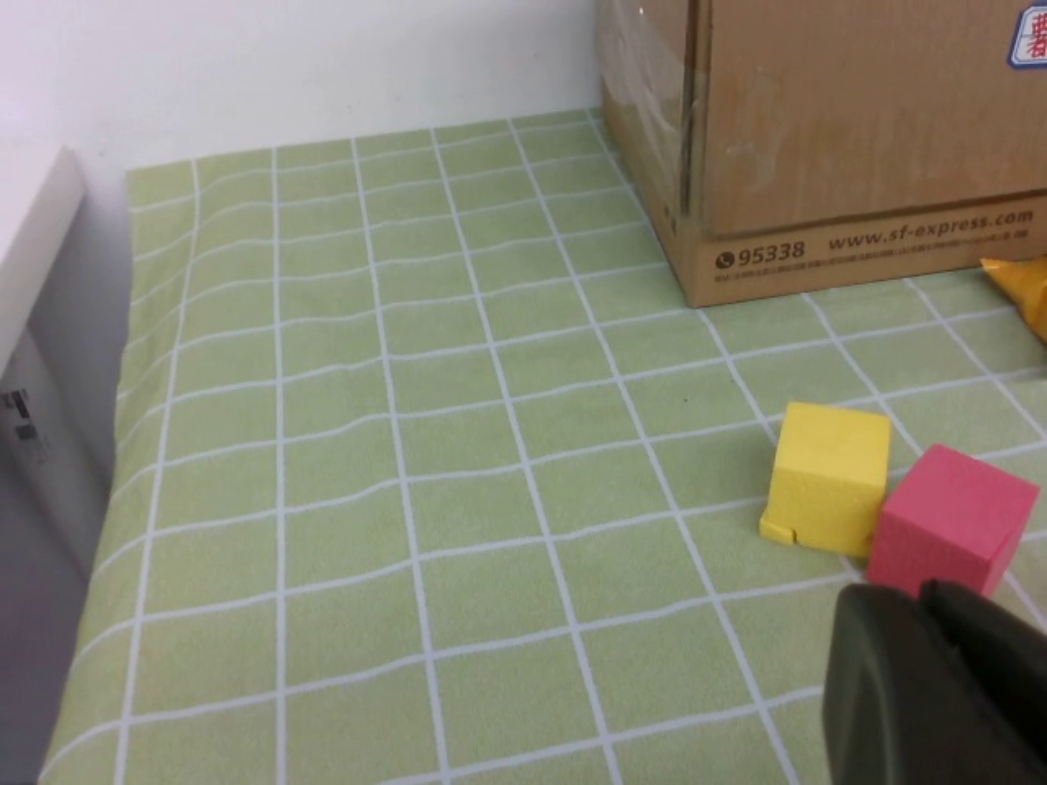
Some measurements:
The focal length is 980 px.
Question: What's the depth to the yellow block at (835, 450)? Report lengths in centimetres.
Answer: 34.3 cm

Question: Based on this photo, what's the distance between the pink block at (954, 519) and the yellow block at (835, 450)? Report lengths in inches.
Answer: 1.7 in

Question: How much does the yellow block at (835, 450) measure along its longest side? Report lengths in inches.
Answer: 2.0 in

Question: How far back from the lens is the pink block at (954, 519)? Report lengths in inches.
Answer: 12.5 in

